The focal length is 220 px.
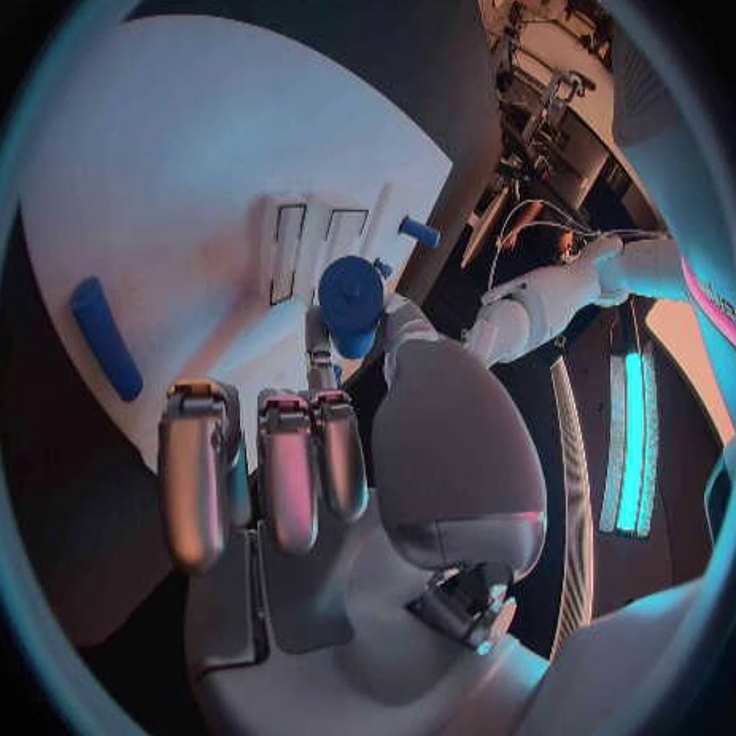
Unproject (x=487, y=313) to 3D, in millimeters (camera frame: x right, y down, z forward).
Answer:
(213, -77, 345)

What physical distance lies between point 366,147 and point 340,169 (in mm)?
26

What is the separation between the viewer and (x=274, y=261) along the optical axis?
0.111 meters

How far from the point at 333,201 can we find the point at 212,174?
72 millimetres

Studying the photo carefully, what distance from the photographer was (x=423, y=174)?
20.1 cm

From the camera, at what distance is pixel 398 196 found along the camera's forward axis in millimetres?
190

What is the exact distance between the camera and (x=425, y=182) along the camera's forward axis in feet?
0.706

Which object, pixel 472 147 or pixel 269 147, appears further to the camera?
pixel 472 147

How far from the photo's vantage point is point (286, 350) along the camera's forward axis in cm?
19.6

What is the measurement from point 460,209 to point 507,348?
11.18 inches

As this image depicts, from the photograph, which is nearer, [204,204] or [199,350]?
[204,204]

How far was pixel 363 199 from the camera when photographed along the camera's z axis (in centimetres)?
15.5

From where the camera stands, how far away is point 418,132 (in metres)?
0.148

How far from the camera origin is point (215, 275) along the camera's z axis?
94mm

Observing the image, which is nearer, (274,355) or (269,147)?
(269,147)

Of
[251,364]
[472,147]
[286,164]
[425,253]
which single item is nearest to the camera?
[286,164]

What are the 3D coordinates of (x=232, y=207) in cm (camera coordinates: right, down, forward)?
(-6.5, -6.3, 8.1)

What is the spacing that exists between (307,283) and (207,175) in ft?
0.291

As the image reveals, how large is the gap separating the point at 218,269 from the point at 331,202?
7.2 centimetres

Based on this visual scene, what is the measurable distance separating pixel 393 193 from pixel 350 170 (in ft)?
0.233

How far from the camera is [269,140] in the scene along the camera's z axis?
7.3cm

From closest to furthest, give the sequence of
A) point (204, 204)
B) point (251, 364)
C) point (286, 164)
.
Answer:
1. point (204, 204)
2. point (286, 164)
3. point (251, 364)

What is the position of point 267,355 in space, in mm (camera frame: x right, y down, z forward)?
(-87, -9, 174)
